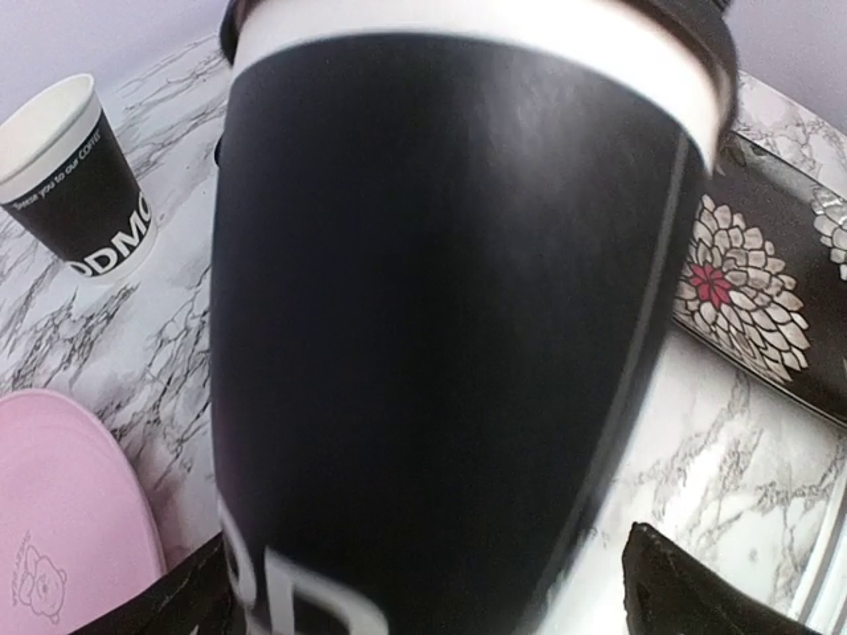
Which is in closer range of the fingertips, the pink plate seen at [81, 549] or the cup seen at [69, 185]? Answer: The pink plate.
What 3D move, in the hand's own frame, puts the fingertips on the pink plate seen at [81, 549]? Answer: 17.0 cm left, 7.4 cm down, 3.0 cm forward.
